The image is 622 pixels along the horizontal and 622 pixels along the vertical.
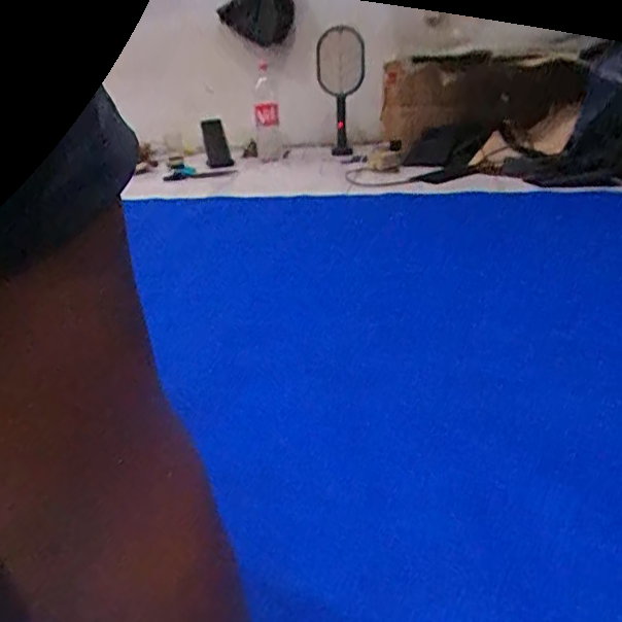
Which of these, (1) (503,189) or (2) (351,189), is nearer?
(1) (503,189)

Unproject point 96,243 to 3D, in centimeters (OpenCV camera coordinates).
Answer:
(-8.2, -2.6, 22.5)

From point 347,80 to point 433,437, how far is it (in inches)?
41.04

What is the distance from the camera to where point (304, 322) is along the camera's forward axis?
188.7cm

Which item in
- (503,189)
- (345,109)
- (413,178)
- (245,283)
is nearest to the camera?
(503,189)

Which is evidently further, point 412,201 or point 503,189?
point 412,201

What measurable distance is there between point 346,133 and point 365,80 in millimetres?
169

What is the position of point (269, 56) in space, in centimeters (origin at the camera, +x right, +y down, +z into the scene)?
(-13.4, -81.7, 187.4)

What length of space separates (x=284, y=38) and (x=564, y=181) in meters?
0.995

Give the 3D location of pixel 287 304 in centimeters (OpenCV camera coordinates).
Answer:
(-7.5, -2.2, 189.7)

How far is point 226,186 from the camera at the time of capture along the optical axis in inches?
75.12

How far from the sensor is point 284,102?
6.165 ft

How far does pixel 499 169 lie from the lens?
1465 millimetres

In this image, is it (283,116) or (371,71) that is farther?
(283,116)

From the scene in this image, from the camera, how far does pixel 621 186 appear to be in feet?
4.168

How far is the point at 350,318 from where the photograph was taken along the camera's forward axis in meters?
1.756

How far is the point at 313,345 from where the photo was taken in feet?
6.099

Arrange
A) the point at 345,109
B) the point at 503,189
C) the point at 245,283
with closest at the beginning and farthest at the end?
the point at 503,189 → the point at 345,109 → the point at 245,283

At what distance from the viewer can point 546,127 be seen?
4.059 ft

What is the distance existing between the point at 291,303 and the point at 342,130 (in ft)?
1.839

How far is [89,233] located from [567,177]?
4.104ft

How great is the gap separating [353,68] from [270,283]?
70.8 centimetres

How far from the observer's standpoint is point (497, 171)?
1486mm
